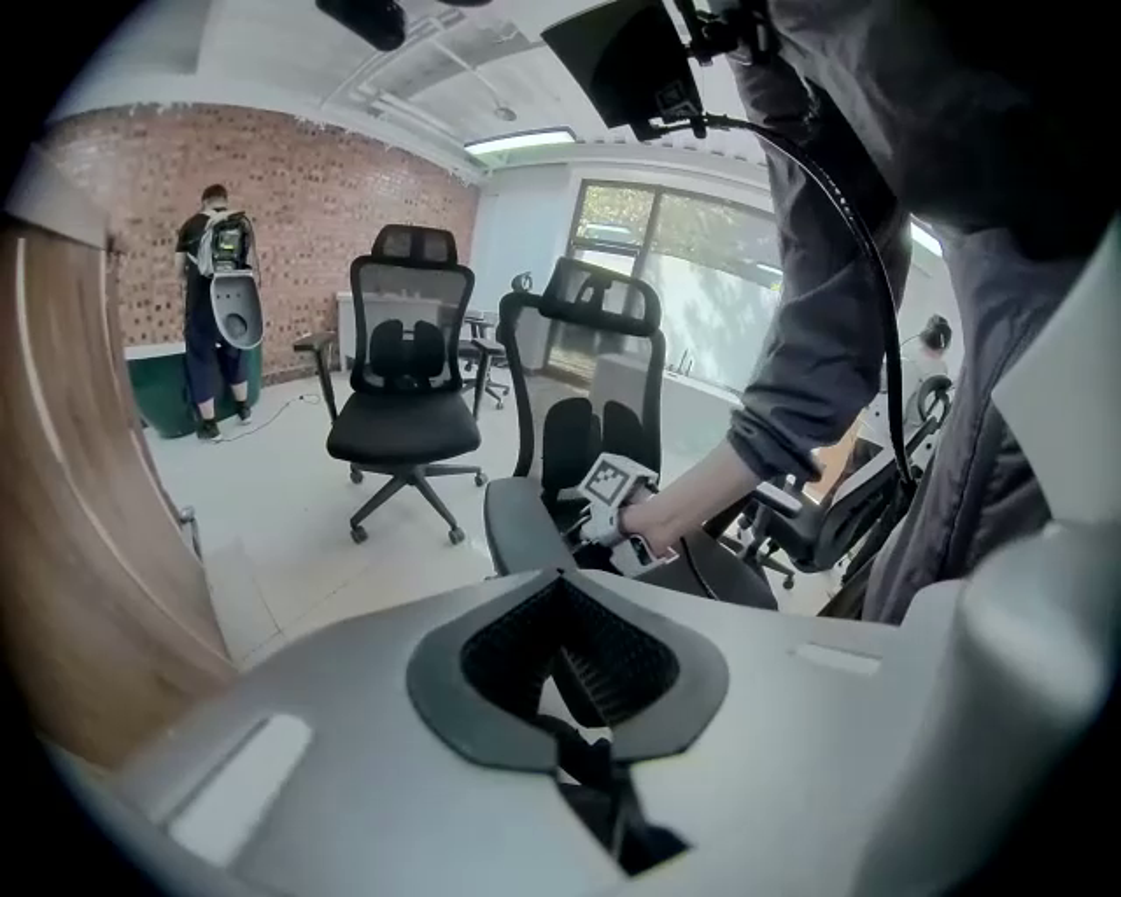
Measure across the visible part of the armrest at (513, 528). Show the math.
Real size ≈ 8.2 cm
Opposite edges: (487, 535), (552, 519)
Size in the image = √((552 − 487)² + (535 − 519)²) = 67 px
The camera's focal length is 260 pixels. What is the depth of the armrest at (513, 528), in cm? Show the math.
Depth = focal length × real size ÷ size in the image = 260 × 8.2 ÷ 67 = 31.8 cm
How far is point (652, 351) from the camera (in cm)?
78.2
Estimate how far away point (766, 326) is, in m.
2.36
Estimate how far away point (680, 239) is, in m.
2.49
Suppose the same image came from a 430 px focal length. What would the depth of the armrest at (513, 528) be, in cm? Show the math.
Depth = focal length × real size ÷ size in the image = 430 × 8.2 ÷ 67 = 52.6 cm
